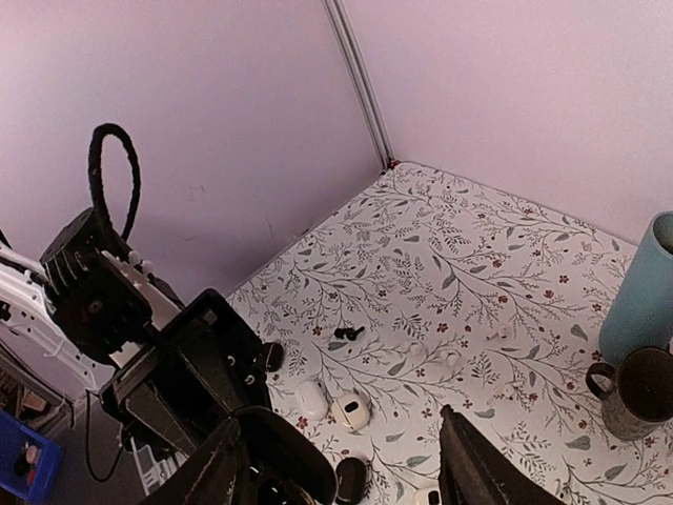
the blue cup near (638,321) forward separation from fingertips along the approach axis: 164 mm
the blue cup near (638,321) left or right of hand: right
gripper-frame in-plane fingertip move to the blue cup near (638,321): 324 mm to the right; 104 mm down
